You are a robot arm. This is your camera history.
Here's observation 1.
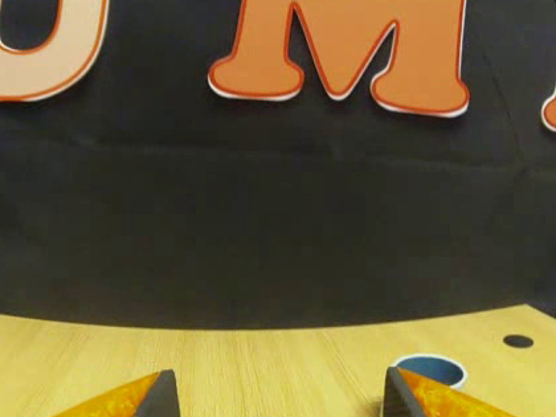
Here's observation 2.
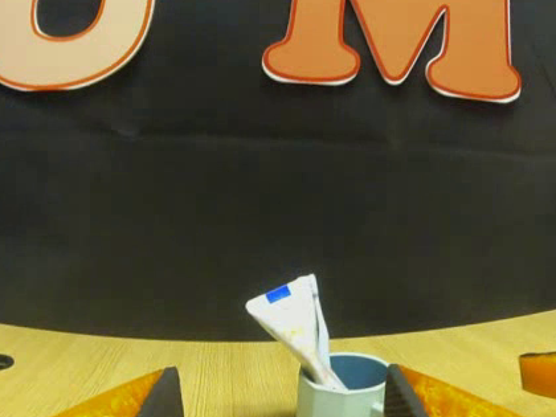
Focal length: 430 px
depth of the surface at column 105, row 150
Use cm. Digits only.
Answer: 49.9
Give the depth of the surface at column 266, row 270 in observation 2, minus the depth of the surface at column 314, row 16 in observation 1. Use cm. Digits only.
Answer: 15.8
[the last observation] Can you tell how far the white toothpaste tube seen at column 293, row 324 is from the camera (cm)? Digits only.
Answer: 29.7
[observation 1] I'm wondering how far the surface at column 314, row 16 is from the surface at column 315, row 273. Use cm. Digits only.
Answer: 34.4
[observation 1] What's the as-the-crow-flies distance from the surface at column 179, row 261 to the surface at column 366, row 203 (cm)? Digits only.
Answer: 23.7
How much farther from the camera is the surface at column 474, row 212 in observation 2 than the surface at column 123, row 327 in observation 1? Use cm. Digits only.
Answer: 9.3
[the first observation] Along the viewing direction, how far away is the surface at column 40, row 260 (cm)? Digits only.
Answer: 47.2
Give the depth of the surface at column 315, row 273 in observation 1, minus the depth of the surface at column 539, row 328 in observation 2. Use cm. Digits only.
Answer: -11.6
